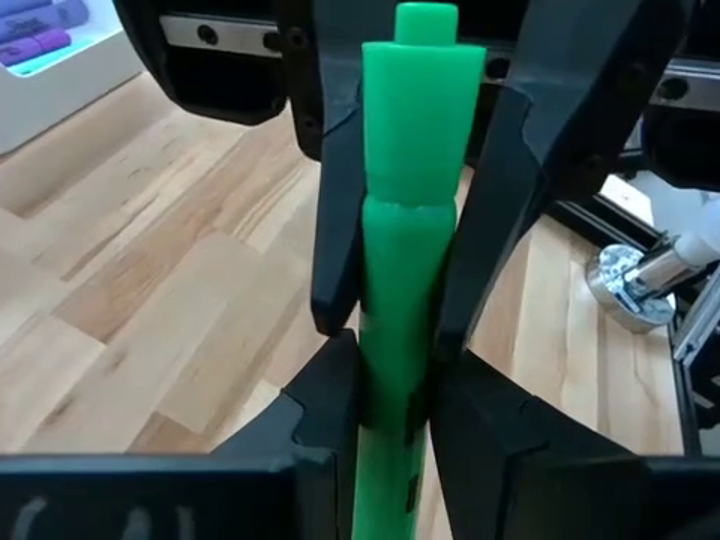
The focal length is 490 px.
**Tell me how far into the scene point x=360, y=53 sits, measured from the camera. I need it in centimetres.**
roughly 10.2 centimetres

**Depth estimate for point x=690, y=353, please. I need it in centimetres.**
roughly 50.8 centimetres

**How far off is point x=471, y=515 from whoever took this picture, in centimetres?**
roughly 7.2 centimetres

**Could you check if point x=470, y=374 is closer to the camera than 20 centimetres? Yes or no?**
yes

